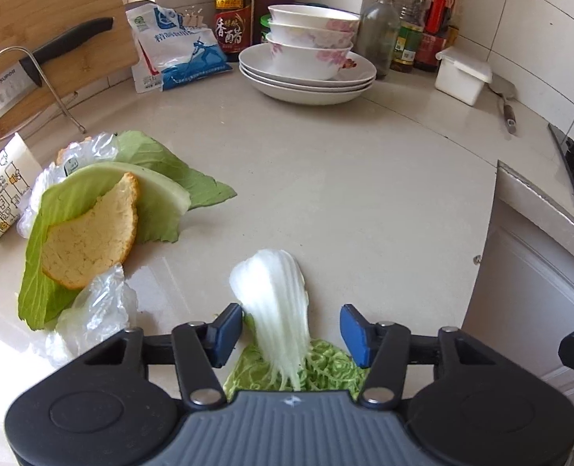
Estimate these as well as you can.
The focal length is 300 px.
* **distance camera to point x=385, y=266:** 19.8 cm
* **point x=151, y=195 camera distance:** 18.3 cm
* **point x=455, y=111 camera range:** 40.7 cm
